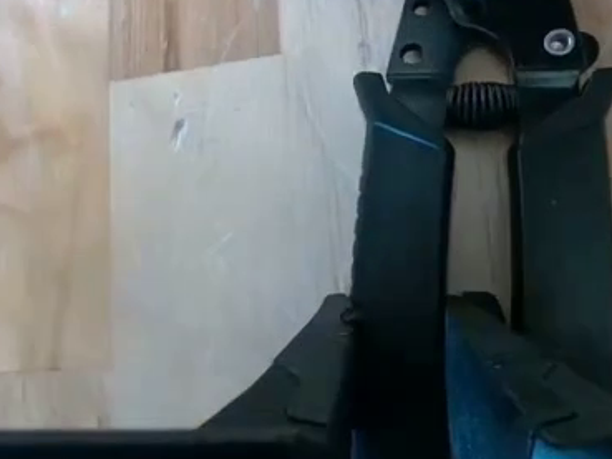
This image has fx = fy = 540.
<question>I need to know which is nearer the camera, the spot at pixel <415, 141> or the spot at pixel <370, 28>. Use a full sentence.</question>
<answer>In the comparison between the spot at pixel <415, 141> and the spot at pixel <370, 28>, the closer to the camera is the spot at pixel <415, 141>.</answer>
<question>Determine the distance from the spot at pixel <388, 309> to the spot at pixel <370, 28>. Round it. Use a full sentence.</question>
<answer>As the crow flies, the spot at pixel <388, 309> to the spot at pixel <370, 28> is 3 in.</answer>
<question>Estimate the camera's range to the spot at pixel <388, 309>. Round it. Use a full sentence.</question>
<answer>The estimated depth of the spot at pixel <388, 309> from the camera is 4 in.</answer>
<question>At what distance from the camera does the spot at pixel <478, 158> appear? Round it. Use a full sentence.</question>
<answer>The estimated depth of the spot at pixel <478, 158> from the camera is 4 in.</answer>
